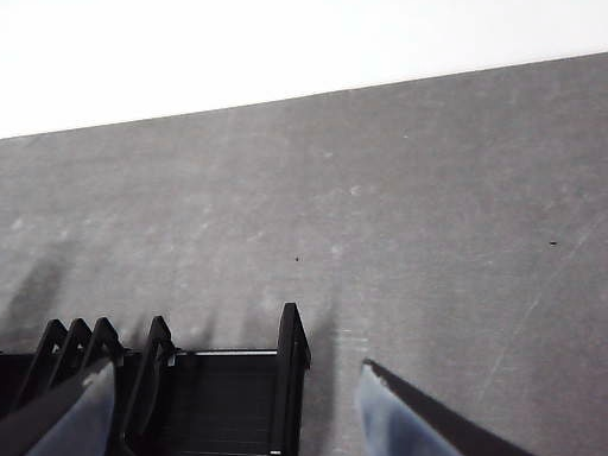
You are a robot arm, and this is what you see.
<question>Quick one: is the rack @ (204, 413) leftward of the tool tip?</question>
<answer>yes</answer>
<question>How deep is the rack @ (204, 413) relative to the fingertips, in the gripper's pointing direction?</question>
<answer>about 9.9 inches</answer>
